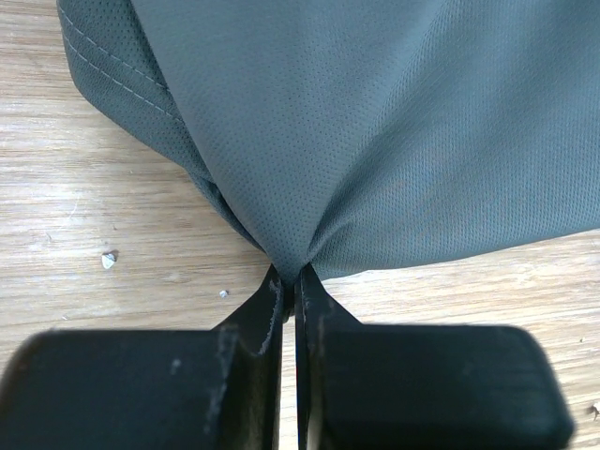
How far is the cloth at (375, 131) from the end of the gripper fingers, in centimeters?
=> 6
